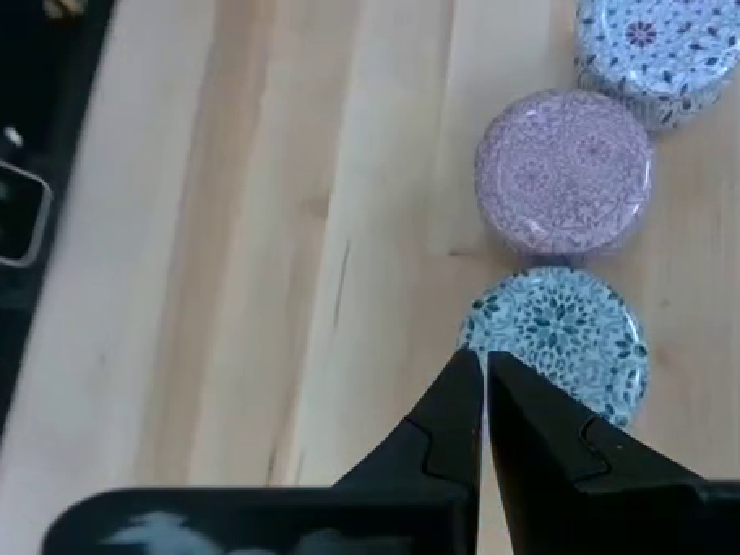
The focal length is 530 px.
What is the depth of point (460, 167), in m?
0.230
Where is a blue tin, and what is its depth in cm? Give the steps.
Pixel: (555, 331)
Edge pixels: (480, 297), (648, 369)
Span in the image = √((648 − 480)² + (369 − 297)²) = 183 px
Physical span ≈ 5.7 cm
Depth = focal length × physical span / span in the image = 530 × 5.7 / 183 = 16.5 cm
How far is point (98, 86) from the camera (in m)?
0.274
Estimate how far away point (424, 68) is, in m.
0.243
